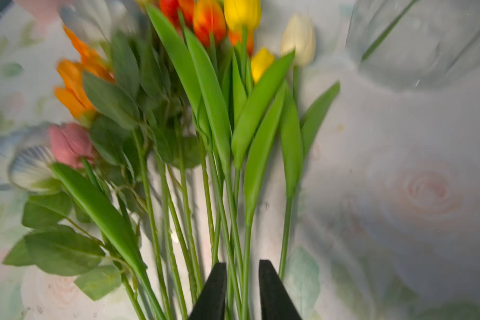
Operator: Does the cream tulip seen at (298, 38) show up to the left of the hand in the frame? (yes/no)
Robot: no
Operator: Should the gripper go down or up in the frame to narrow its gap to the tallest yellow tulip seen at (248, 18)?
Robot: up
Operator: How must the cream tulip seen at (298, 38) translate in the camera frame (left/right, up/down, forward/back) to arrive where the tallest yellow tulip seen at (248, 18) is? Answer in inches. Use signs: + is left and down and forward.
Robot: [2.0, -0.5, -0.3]
